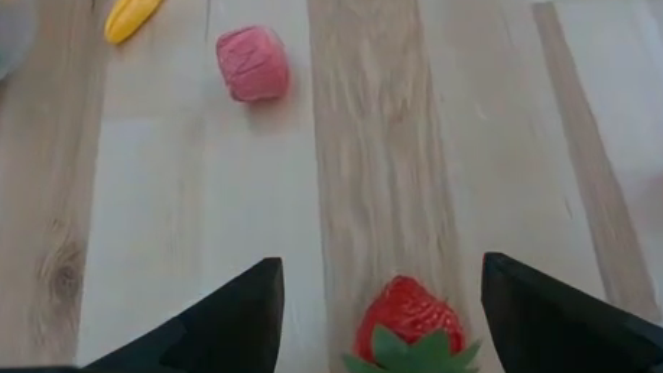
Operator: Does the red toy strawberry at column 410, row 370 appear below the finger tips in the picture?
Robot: Yes.
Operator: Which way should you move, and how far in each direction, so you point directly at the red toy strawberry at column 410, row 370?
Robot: 1 cm right; 3 cm down.
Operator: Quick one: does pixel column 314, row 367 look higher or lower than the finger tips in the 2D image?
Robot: Lower.
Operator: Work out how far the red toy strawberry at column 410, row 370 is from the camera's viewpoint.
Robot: Around 13 cm.
